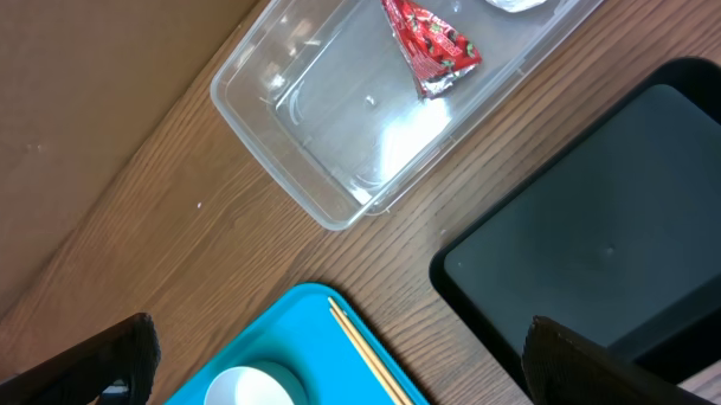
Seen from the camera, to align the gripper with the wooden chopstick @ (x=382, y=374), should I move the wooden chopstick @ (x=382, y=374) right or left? left
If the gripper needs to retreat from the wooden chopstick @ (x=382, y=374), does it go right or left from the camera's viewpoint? left
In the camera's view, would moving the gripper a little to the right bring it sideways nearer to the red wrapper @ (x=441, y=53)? yes
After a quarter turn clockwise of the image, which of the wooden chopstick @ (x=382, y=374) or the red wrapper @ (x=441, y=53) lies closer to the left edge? the wooden chopstick
